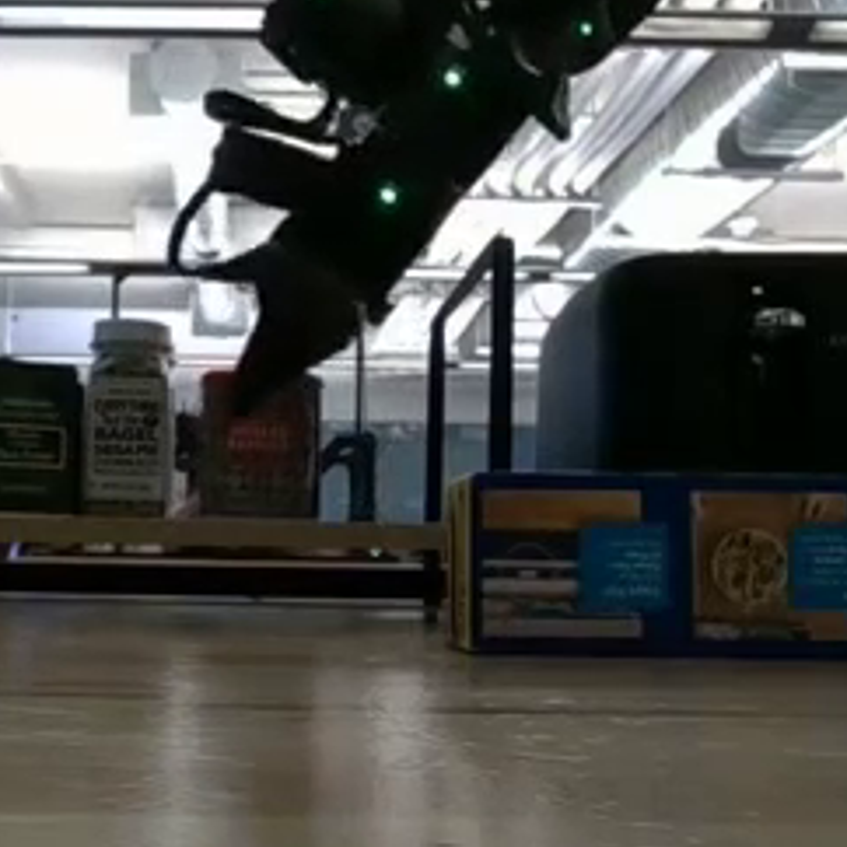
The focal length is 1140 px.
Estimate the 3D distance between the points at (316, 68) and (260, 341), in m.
0.137
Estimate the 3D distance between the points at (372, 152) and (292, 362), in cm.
10.8
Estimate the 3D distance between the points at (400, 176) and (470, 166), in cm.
3.3
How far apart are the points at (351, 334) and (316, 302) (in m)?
0.020
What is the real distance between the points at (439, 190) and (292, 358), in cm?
10.7
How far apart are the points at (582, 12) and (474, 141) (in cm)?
7.0
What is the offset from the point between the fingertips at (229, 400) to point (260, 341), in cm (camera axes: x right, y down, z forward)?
1.6, -2.9, -2.6
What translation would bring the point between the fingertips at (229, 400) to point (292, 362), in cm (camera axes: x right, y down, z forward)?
3.2, -1.8, -2.8
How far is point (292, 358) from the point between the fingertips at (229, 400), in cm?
4.8
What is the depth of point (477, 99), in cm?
51.4
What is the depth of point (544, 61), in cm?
54.0
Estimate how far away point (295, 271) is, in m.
0.480
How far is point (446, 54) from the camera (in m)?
0.519
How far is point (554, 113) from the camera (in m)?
0.506
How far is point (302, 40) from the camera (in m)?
0.559
